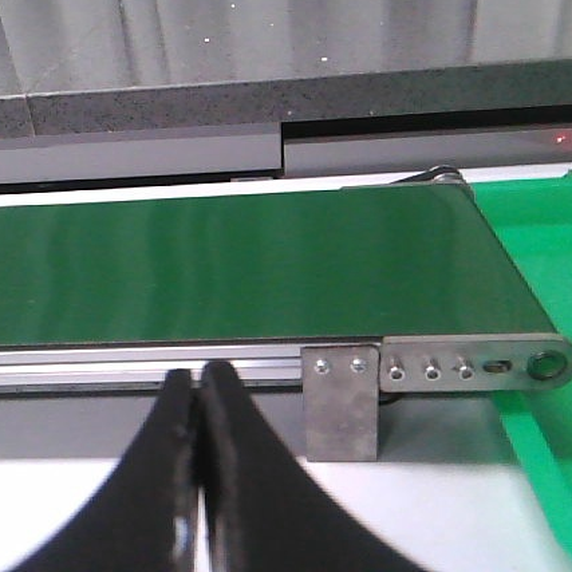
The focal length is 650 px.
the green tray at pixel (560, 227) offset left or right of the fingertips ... Right 257mm
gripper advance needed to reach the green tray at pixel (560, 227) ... 337mm
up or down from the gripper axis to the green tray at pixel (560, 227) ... Down
